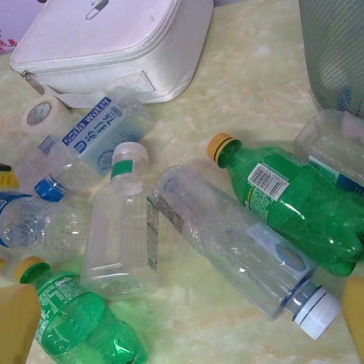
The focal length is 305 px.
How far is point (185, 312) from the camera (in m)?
0.272
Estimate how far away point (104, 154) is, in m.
0.356
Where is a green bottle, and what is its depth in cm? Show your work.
Pixel: (299, 200)
Edge pixels: (268, 224), (313, 167)
Apparent size = √((313 − 268)² + (224 − 167)²) = 73 px
Real size ≈ 5.7 cm
Depth = focal length × real size ÷ apparent size = 305 × 5.7 ÷ 73 = 23.8 cm
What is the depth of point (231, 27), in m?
0.437
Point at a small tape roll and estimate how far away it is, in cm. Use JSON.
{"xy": [41, 114], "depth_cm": 44.0}
